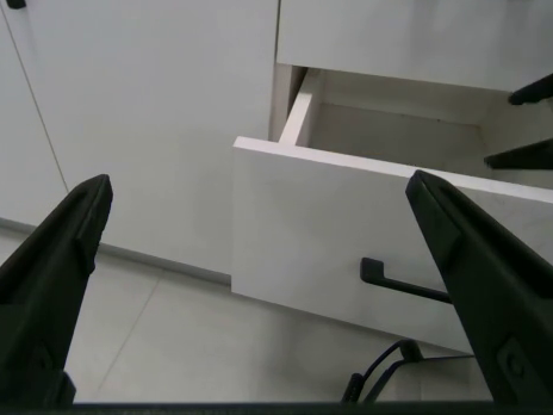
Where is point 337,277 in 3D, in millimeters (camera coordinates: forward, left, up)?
(416, -63, -74)

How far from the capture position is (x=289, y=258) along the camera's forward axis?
1.356 feet

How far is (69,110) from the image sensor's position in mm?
577

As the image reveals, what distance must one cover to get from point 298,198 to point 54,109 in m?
0.46

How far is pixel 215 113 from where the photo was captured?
0.54m

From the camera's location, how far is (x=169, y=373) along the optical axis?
703 millimetres

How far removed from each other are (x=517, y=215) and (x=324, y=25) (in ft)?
0.91

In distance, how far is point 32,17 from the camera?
0.50 metres

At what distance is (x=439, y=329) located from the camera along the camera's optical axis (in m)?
0.44

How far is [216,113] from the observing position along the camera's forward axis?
53.6 cm

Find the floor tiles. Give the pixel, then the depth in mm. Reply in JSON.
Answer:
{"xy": [188, 336], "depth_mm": 749}

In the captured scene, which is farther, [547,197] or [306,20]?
[306,20]

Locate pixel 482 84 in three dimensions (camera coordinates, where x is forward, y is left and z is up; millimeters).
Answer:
(454, -225, 136)

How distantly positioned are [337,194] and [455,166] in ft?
1.26

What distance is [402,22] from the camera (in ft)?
1.41

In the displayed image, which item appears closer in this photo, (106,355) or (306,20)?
(306,20)

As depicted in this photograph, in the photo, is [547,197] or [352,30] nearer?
[547,197]

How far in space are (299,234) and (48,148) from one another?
1.645 ft
